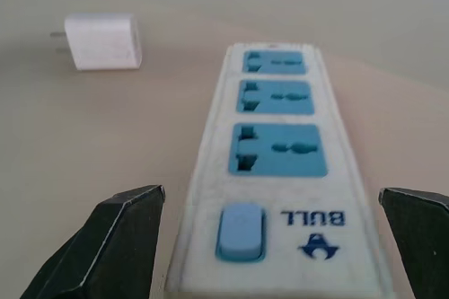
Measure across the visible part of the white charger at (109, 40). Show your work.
Physical size: about 4.9 cm
Opposite edges: (68, 42), (139, 40)
Size in the image = sqrt((139 - 68)^2 + (42 - 40)^2) = 71 px
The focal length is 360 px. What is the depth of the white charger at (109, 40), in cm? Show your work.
Distance from the camera = focal length * physical size / size in the image = 360 * 4.9 / 71 = 24.8 cm
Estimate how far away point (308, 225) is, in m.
0.102
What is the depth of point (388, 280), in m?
0.088
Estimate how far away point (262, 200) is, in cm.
11.1
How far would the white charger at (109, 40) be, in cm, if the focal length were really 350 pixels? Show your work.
Distance from the camera = focal length * physical size / size in the image = 350 * 4.9 / 71 = 24.2 cm
